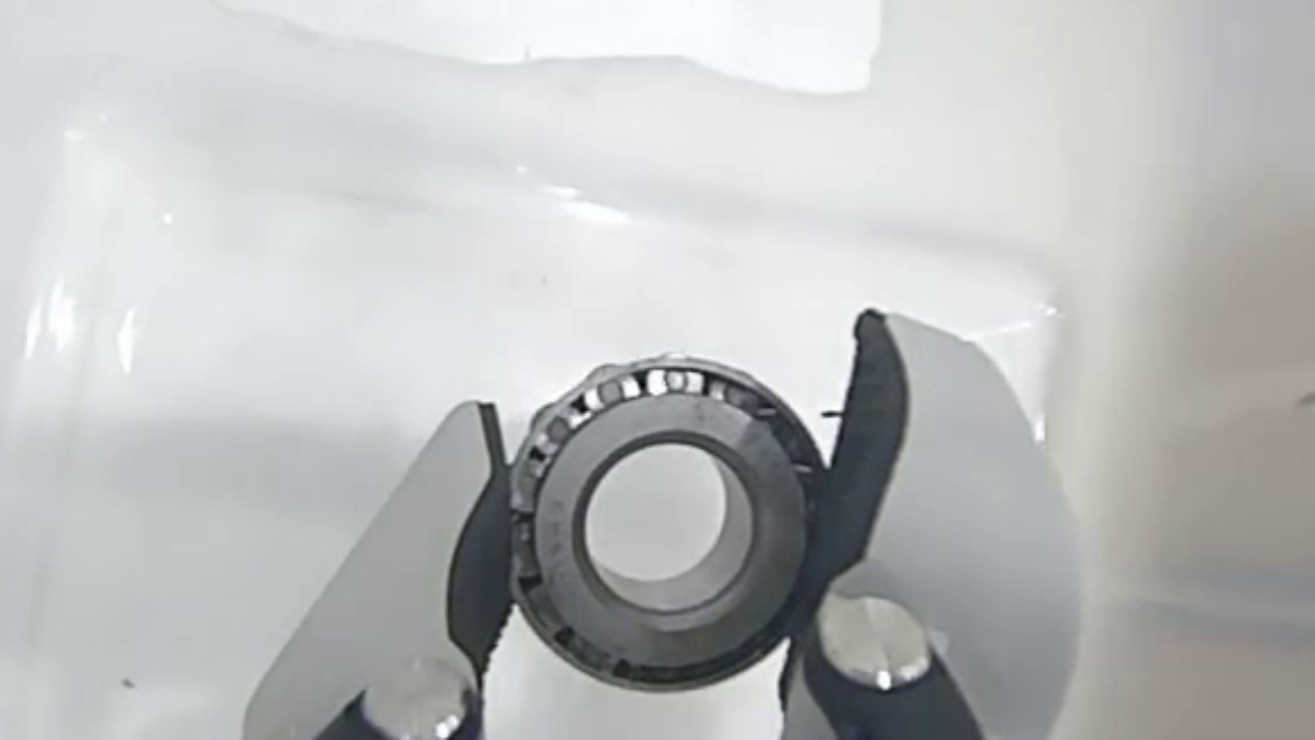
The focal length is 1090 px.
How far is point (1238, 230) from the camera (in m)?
0.150
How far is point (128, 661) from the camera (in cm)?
16.4
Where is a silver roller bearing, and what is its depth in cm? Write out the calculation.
Position in the image: (691, 625)
Edge pixels: (629, 683), (688, 359)
Size in pixels = sqrt((688 - 629)**2 + (683 - 359)**2) = 329 px
Physical size ~ 3.7 cm
Depth = focal length * physical size / size in pixels = 1090 * 3.7 / 329 = 12.3 cm
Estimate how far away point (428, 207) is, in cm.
17.4
